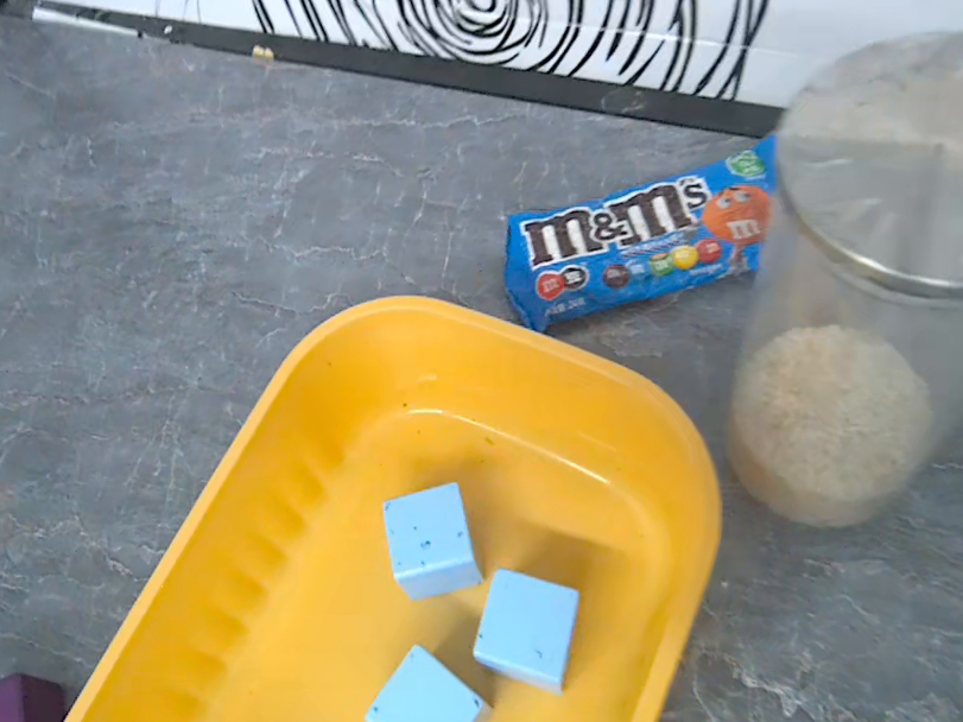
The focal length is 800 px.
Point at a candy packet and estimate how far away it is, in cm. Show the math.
Pixel: (634, 251)
Endpoints: (630, 190), (662, 294)
Size in the image = √((662 - 630)² + (294 - 190)²) = 109 px
True size ≈ 5.1 cm
Depth = focal length × true size / size in the image = 800 × 5.1 / 109 = 37.4 cm
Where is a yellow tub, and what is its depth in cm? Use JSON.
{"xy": [682, 605], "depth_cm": 22.9}
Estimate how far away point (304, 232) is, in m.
0.421
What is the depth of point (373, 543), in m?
0.329
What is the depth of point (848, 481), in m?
0.260
